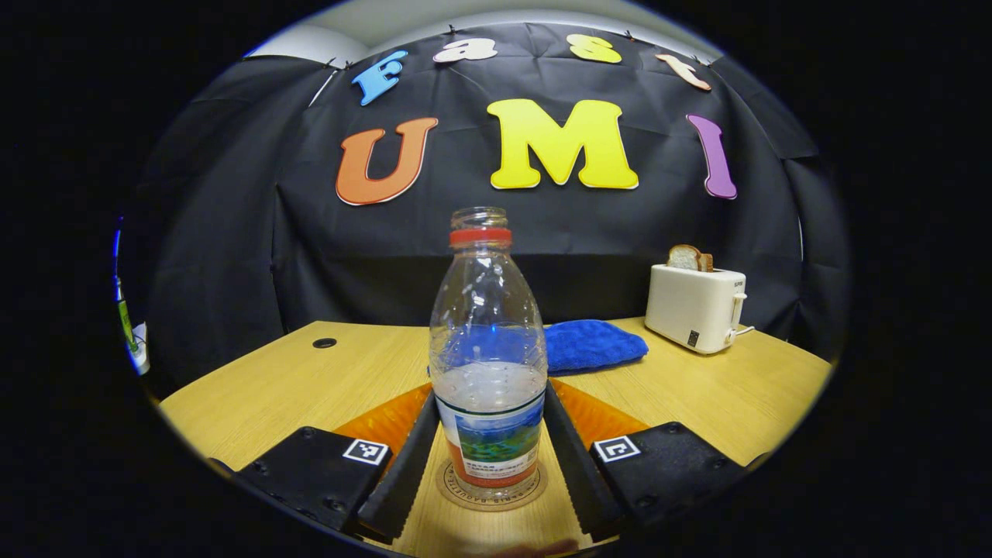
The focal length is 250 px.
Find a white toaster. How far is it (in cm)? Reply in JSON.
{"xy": [694, 297], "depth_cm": 30.9}
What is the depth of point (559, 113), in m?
0.440
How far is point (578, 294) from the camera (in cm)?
49.6
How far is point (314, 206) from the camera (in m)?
0.506
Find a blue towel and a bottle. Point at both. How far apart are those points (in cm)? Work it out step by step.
Blue towel: at (590, 346), depth ≈ 33.1 cm
Bottle: at (487, 369), depth ≈ 9.7 cm
Offset across the image ≈ 15.6 cm
Depth offset = 33.1 - 9.7 = 23.4 cm
Distance = √(offset across the image² + depth offset²) = √(15.6² + 23.4²) = 28.1 cm
